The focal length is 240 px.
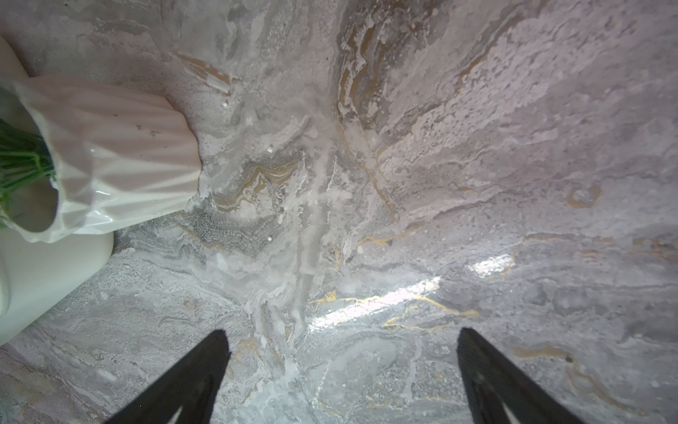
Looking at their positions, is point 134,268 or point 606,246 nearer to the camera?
point 606,246

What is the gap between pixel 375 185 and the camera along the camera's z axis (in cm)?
15.3

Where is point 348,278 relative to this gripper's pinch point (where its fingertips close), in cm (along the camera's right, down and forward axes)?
(0.6, -0.3, 7.8)

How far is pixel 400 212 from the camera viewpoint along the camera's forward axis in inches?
6.01

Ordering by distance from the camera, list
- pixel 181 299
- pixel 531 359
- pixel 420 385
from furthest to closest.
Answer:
pixel 181 299 → pixel 420 385 → pixel 531 359

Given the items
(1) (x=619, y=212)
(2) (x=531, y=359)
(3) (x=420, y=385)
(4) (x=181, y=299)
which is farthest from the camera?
(4) (x=181, y=299)

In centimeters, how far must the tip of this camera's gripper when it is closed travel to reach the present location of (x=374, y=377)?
11.9

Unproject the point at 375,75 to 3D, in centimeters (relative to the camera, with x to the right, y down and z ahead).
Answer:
(2.1, -7.3, 14.0)

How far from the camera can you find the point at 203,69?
0.171 m

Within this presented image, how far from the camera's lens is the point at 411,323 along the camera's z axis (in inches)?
6.56

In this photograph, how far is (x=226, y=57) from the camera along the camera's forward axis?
0.164 m

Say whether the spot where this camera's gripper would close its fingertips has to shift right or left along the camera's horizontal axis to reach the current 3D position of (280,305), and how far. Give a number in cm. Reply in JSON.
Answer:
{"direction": "left", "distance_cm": 4.9}

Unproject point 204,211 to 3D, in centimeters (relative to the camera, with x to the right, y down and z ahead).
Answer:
(-11.3, 0.3, 19.8)

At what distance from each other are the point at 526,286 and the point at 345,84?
15.7cm

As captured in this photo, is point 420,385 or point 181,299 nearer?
point 420,385

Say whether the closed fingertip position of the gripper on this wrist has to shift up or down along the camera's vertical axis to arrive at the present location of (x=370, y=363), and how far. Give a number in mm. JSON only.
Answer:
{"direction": "down", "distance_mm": 61}

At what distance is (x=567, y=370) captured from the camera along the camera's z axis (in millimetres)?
144

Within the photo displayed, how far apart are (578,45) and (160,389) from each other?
0.677ft

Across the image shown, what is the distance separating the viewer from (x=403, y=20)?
0.130m

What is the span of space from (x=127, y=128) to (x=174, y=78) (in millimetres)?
61

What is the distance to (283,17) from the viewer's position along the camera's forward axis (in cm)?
14.8

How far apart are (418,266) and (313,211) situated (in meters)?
0.079

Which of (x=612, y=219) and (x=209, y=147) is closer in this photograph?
(x=612, y=219)

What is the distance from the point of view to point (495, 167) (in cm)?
13.3

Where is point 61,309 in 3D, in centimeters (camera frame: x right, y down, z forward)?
(-34.4, 11.8, 29.4)

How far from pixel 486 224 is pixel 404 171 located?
2.18 inches

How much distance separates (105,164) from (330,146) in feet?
0.413
